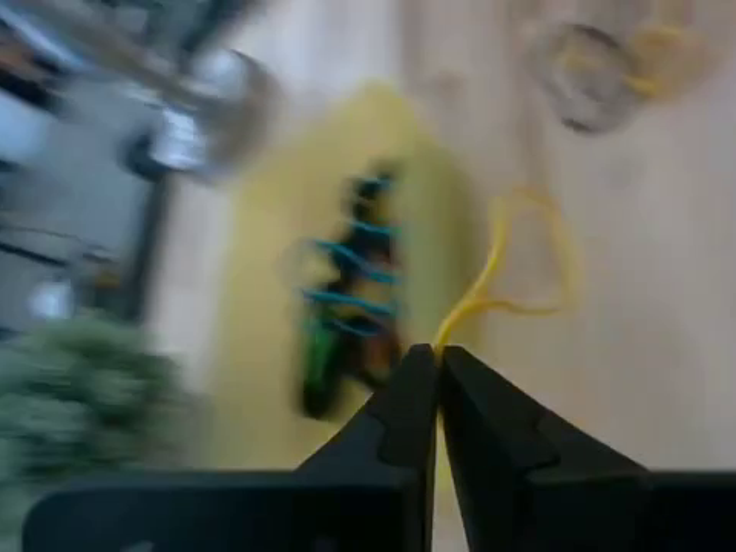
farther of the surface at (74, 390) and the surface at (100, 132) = surface at (100, 132)
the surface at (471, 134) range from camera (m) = 0.273
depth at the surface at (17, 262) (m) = 3.688
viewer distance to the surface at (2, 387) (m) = 0.263
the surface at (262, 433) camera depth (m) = 0.253
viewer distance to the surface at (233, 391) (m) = 0.249
